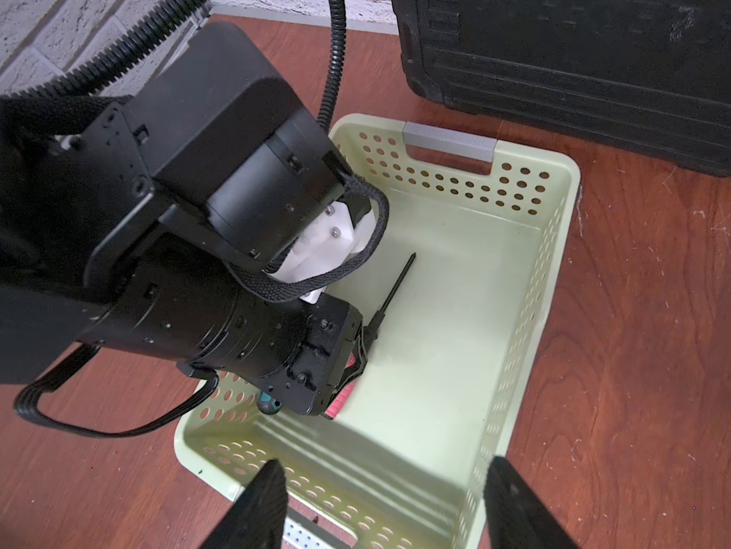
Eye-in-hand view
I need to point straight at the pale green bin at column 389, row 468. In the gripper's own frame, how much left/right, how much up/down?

left: 0.004 m, then down: 0.167 m

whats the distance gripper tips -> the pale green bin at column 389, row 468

0.211 m

